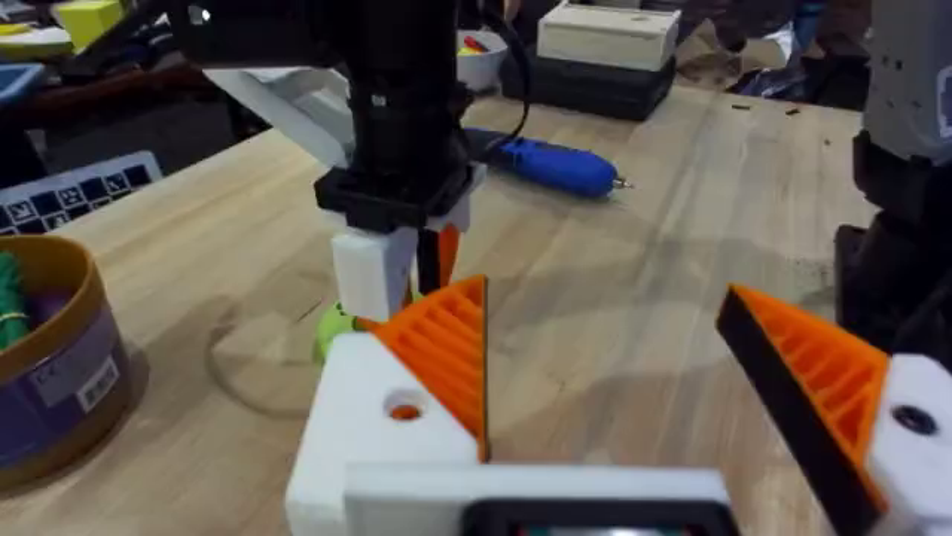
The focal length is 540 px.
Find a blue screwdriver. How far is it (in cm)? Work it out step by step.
Pixel: (570, 170)
Endpoints: (542, 184), (551, 145)
Apparent span = √((551 - 542)² + (184 - 145)²) = 40 px
True span ≈ 4.4 cm
Distance from the camera = focal length × true span / apparent span = 540 × 4.4 / 40 = 59.4 cm
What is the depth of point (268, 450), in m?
0.339
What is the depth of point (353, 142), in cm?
29.4
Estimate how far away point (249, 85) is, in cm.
28.7
